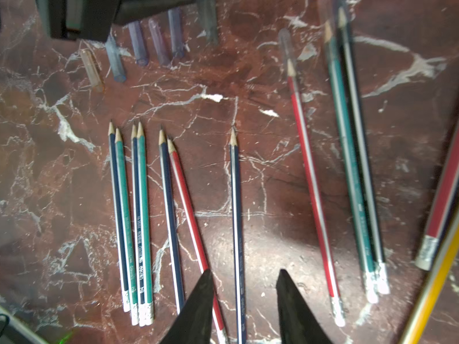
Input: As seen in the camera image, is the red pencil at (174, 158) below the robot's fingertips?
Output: no
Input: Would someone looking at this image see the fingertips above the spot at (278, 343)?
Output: yes
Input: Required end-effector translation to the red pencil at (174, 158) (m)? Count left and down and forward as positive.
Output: 0.064, -0.017, 0.100
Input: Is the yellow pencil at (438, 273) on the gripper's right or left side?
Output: right
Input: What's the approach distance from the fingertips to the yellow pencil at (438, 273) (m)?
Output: 0.016
